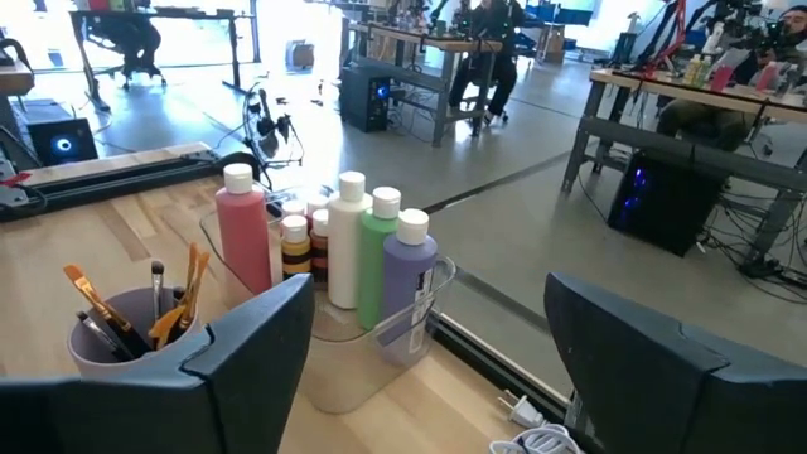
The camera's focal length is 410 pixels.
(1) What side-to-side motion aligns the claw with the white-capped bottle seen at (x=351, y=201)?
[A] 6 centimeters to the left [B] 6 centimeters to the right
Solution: [A] 6 centimeters to the left
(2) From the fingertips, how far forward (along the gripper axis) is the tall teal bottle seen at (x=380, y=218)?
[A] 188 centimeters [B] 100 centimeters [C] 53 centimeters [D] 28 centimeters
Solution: [D] 28 centimeters
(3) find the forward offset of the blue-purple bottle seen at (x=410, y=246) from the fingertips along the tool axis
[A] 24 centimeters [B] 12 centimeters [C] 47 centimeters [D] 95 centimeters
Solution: [A] 24 centimeters
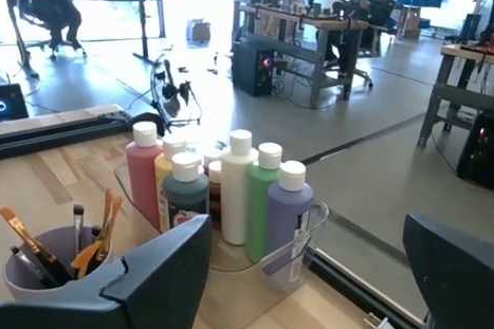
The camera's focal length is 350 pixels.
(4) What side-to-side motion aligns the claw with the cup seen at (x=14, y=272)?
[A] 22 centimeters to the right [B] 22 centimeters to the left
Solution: [B] 22 centimeters to the left
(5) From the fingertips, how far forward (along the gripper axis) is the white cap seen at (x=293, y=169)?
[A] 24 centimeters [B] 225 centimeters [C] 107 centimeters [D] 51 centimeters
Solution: [A] 24 centimeters
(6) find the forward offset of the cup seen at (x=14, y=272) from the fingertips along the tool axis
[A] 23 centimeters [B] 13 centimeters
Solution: [B] 13 centimeters
